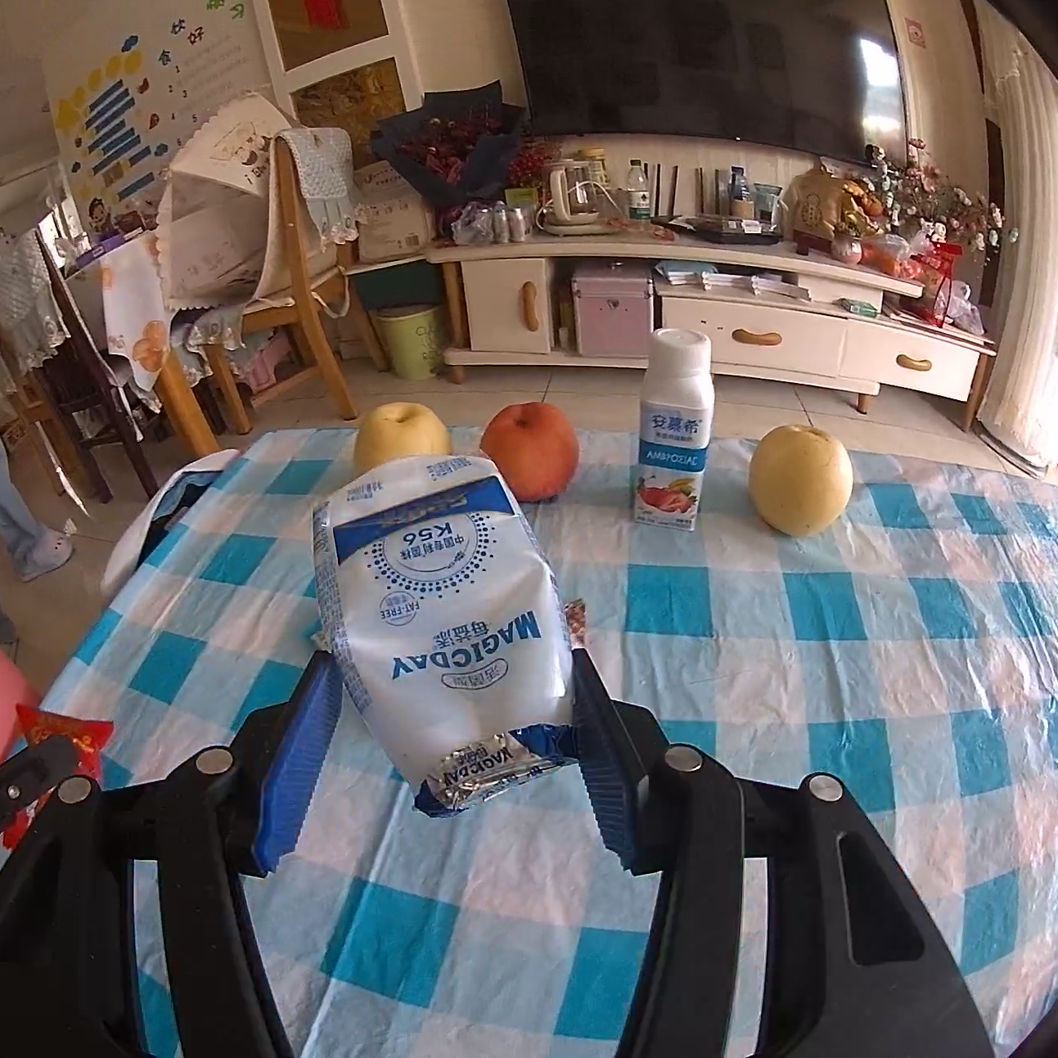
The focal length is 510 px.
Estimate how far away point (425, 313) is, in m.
1.467
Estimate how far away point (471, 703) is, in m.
0.103
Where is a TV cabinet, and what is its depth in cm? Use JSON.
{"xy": [740, 322], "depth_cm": 110.1}
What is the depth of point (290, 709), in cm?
9.1
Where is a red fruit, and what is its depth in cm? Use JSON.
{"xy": [529, 453], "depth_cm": 35.1}
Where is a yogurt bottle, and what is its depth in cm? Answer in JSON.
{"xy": [676, 437], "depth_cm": 29.2}
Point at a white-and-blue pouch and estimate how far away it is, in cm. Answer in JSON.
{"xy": [453, 641], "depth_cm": 10.8}
